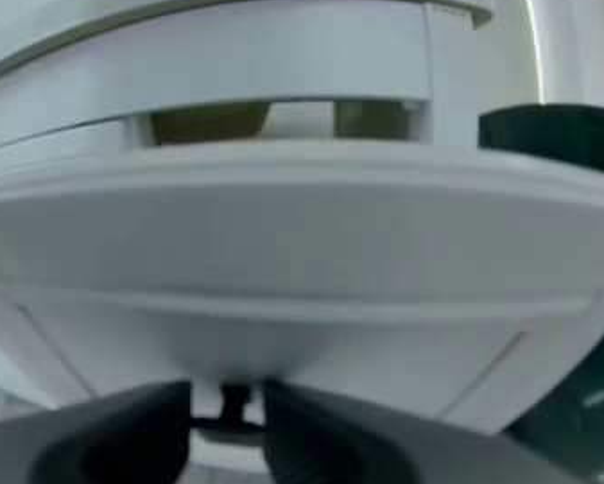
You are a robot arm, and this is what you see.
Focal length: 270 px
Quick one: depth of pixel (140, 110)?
20.7 cm
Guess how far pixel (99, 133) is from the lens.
20.8 cm
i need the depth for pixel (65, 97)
19.1 cm
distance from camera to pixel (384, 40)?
20.8 cm
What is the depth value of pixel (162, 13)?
18.0 cm
